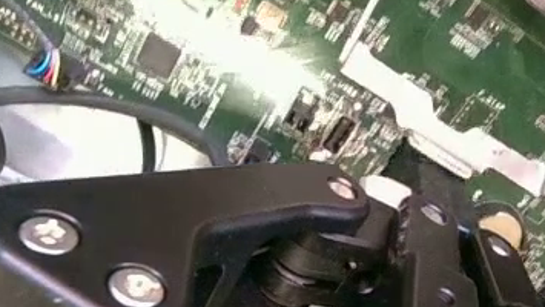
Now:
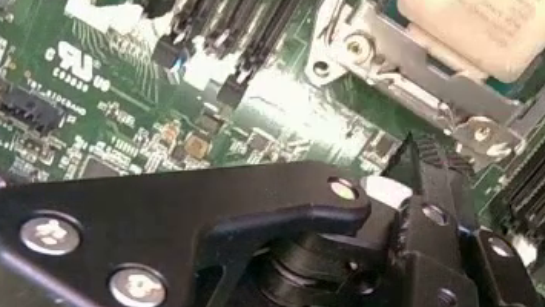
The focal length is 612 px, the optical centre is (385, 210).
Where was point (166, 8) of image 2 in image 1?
out of view
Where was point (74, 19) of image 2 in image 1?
out of view
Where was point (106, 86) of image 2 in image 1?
out of view
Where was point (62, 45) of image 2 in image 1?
out of view
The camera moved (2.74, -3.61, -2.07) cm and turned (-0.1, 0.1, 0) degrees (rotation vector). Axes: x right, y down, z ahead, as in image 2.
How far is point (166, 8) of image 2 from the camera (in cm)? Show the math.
Match in image 1: out of view, so can't triangulate
Depth ≈ 17.2 cm
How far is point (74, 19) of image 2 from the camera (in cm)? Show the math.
Match in image 1: out of view, so can't triangulate
Depth ≈ 18.0 cm
